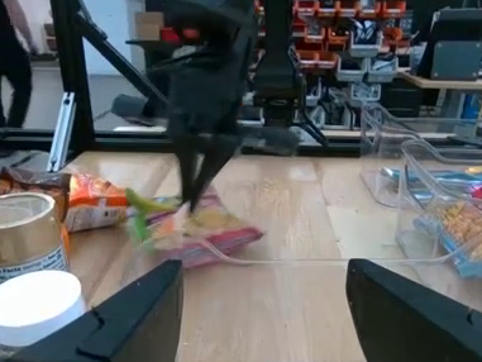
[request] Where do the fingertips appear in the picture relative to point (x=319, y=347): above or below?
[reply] The fingertips appear above point (x=319, y=347) in the picture.
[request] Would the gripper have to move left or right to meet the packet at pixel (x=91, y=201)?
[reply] Left.
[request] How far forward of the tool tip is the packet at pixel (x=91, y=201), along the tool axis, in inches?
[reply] That'd be 12.5 in.
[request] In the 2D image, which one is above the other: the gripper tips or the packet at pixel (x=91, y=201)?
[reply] In the 2D image, the packet at pixel (x=91, y=201) is above the gripper tips.
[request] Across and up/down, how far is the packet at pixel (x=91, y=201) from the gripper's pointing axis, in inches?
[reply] Shift 6.0 in to the left and 3.8 in down.
